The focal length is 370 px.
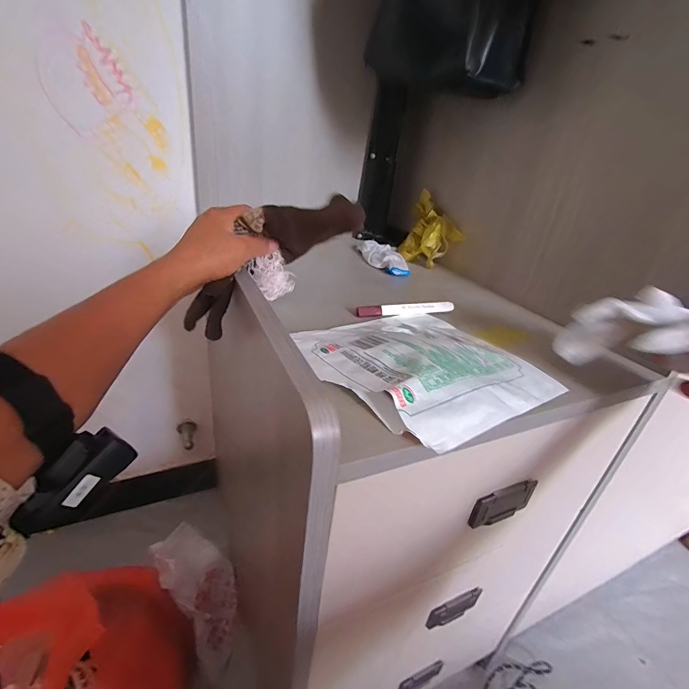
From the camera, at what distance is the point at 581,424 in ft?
1.163

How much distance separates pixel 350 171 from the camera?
714 mm

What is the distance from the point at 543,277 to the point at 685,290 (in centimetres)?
15.4

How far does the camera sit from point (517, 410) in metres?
0.287

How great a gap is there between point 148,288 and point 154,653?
0.536 meters

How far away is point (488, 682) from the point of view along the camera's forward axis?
0.668 metres

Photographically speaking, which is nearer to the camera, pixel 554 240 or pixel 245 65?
pixel 554 240

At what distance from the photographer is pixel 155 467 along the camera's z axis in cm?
88.8

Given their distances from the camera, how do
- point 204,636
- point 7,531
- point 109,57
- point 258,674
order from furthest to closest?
point 204,636 > point 258,674 > point 109,57 > point 7,531

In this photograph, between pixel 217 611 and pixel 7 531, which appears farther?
pixel 217 611

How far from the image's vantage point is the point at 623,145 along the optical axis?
0.403 metres

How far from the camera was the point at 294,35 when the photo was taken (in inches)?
22.98

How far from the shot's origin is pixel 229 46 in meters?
0.548

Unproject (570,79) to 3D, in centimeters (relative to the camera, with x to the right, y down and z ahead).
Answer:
(26.7, -31.2, 44.1)

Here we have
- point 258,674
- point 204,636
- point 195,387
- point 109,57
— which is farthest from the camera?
point 195,387

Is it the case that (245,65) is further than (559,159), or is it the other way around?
(245,65)

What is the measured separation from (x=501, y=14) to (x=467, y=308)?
33.7cm

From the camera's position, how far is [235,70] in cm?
56.7

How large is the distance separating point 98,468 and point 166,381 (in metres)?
0.564

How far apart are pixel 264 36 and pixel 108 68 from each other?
230 millimetres

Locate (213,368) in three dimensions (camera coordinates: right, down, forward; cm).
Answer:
(-30.9, 5.7, 87.7)

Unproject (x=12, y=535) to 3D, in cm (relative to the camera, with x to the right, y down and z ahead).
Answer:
(-19.7, 11.3, 22.2)

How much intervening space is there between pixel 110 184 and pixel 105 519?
0.736 metres
